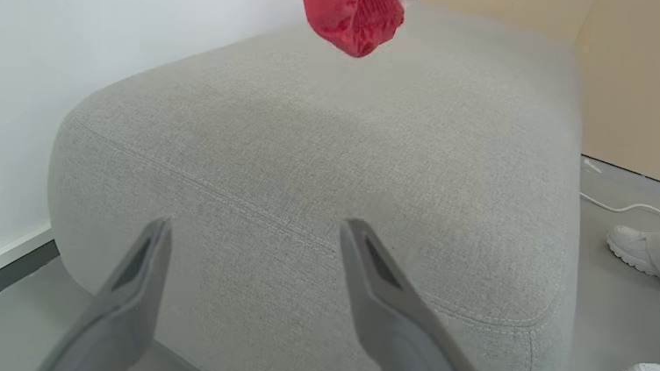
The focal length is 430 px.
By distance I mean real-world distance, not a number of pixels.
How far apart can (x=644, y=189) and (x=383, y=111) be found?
3.961 ft

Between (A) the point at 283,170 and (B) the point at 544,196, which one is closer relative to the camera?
(A) the point at 283,170

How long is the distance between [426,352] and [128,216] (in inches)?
15.02

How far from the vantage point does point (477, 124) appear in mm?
539

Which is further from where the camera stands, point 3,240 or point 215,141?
point 3,240

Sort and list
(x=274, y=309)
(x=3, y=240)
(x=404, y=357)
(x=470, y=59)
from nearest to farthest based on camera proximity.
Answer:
(x=404, y=357)
(x=274, y=309)
(x=3, y=240)
(x=470, y=59)

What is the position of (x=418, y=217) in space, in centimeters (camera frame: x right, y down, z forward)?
(7.4, 2.7, 37.9)

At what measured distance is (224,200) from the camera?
14.74 inches

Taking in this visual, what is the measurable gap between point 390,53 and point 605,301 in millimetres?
654

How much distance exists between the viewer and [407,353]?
9.1cm

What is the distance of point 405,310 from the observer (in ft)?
0.33

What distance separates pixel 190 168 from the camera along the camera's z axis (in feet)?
1.28

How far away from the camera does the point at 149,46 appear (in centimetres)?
68.6

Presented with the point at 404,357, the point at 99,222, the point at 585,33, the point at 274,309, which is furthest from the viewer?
the point at 585,33

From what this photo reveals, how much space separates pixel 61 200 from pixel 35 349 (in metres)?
0.24

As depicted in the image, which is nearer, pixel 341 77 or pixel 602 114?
pixel 341 77

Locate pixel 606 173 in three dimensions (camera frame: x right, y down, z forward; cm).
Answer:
(81.7, -3.3, 142.0)

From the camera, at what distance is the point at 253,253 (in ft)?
1.18

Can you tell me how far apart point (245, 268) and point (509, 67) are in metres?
0.60

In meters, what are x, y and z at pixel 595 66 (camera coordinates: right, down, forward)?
(0.711, -0.320, 1.299)

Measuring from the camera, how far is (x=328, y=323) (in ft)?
1.12

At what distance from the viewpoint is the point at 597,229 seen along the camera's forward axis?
1160 mm

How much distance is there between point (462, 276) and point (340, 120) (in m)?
0.22
